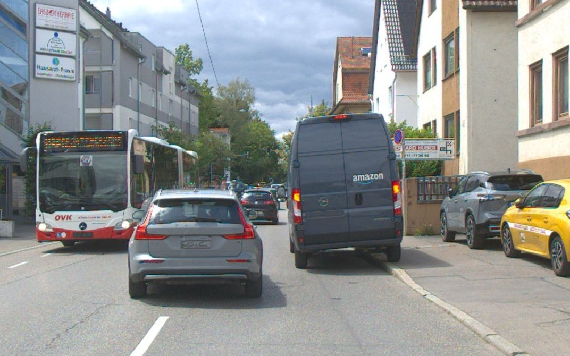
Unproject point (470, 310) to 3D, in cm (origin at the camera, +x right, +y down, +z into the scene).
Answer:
(229, 155, 1069)

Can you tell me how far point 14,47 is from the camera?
4167cm

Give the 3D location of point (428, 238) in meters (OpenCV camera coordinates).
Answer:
(3.70, 1.48, 22.27)

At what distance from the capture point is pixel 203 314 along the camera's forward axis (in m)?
10.3

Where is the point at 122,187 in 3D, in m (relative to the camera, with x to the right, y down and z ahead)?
(-4.12, 0.23, 21.60)

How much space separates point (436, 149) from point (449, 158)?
1.71ft

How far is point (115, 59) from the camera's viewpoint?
61.1m

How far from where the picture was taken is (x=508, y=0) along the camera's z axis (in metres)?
29.4

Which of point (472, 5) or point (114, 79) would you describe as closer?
point (472, 5)

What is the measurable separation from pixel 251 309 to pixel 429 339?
280 centimetres

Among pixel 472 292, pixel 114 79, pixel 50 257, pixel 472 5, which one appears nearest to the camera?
pixel 472 292

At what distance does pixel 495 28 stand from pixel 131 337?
2366 centimetres

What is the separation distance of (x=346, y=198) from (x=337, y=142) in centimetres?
100

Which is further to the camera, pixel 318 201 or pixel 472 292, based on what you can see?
pixel 318 201

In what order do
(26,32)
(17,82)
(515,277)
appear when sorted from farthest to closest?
(17,82)
(26,32)
(515,277)

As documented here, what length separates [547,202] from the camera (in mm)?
14934

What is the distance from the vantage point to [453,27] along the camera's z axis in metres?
32.1

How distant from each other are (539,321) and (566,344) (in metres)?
1.46

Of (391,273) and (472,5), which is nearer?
(391,273)

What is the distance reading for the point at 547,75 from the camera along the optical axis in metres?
21.7

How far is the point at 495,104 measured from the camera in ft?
97.3

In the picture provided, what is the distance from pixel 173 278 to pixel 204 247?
0.58m

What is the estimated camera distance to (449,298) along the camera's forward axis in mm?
11882
